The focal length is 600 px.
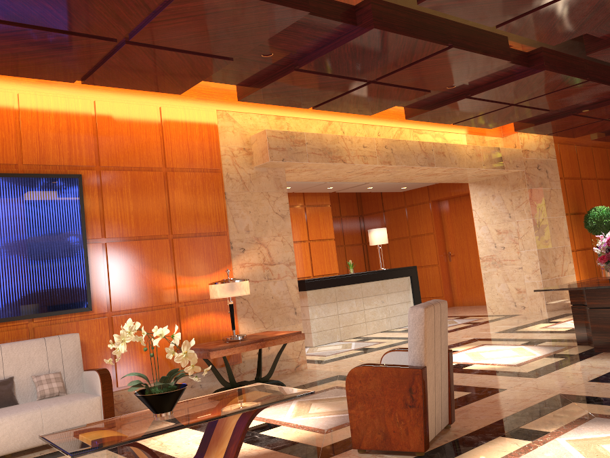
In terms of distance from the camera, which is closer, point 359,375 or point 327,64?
point 359,375

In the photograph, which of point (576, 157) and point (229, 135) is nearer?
point (229, 135)

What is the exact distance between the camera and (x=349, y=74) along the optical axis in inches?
249

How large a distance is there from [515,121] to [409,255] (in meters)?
6.59

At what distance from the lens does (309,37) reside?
17.8 feet

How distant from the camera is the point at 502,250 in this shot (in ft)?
39.7

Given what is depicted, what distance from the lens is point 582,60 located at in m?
7.64

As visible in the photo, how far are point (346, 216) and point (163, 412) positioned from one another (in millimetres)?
13125

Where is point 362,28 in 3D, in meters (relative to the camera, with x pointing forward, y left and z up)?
(5.23, -0.51, 1.77)

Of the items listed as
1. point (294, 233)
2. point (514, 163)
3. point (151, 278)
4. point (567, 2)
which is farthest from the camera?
point (294, 233)

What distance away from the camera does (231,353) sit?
6357 mm

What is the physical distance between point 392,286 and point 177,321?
566 centimetres

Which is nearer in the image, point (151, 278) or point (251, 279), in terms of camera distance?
point (151, 278)

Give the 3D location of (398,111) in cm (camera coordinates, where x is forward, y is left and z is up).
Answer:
(1000, -156, 196)

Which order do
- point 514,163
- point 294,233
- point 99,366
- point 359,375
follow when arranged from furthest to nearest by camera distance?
1. point 294,233
2. point 514,163
3. point 99,366
4. point 359,375

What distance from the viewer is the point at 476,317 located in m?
12.0

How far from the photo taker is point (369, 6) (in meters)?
5.16

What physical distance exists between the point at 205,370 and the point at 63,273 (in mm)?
3213

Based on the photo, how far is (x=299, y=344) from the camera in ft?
26.5

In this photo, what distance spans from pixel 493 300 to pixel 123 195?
832 centimetres

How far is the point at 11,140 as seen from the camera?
606cm

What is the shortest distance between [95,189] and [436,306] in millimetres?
4078

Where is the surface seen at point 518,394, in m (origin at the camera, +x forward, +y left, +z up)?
(5.32, -1.87, -1.45)
